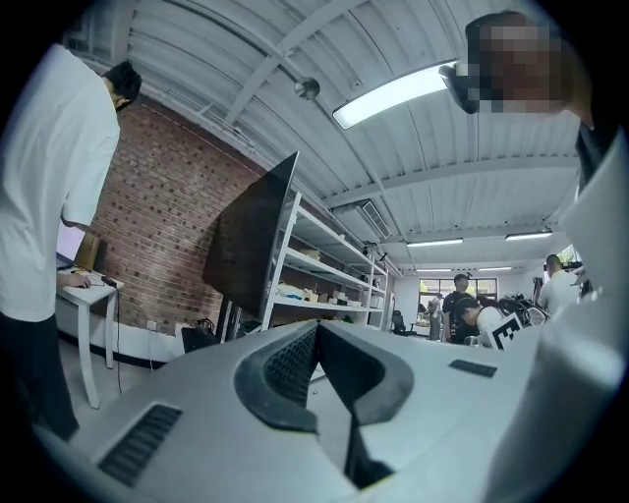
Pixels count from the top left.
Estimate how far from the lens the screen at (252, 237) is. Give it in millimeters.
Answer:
around 631 millimeters
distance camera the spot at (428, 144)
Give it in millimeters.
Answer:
around 1256 millimeters
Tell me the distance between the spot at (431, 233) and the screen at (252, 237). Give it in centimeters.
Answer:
around 370.7 centimeters
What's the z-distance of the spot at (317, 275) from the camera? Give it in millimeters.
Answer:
around 2385 millimeters
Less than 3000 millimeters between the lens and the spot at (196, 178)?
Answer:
yes
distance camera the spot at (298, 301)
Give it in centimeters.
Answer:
around 128.4 centimeters
